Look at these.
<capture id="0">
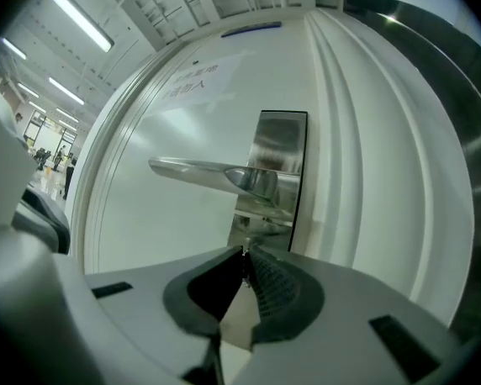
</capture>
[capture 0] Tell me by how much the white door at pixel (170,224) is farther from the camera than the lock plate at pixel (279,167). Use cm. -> Roughly 4.4 centimeters.
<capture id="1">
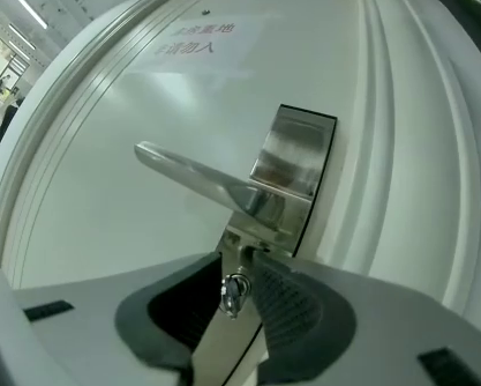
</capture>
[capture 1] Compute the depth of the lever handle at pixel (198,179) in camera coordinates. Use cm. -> Roughly 12.4 centimeters.
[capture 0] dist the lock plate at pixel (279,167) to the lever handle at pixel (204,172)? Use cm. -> Roughly 8.6 centimeters.
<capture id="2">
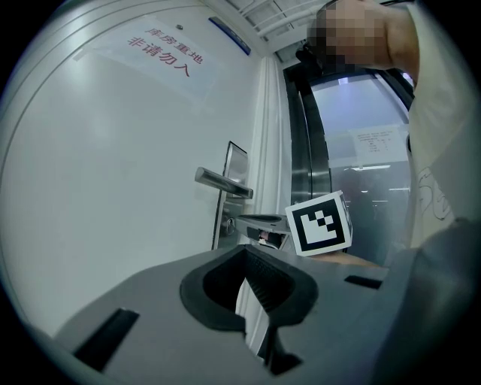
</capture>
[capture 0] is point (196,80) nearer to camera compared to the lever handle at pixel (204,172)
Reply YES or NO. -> NO.
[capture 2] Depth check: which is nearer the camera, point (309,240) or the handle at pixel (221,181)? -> Point (309,240).
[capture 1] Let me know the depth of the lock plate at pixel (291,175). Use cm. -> Roughly 16.7 centimeters.
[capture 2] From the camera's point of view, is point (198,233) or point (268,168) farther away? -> Point (268,168).
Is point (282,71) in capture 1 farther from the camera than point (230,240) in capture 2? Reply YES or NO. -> NO.
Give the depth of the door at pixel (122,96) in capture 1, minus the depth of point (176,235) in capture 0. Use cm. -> 10.9 centimeters.
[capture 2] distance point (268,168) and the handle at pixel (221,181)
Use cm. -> Roughly 20.7 centimeters.
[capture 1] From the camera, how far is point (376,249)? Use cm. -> Roughly 10.9 centimeters.
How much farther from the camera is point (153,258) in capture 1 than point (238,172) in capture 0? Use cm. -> 9.6 centimeters.
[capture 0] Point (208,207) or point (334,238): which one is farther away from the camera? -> Point (208,207).
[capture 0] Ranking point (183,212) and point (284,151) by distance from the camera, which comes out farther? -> Point (183,212).
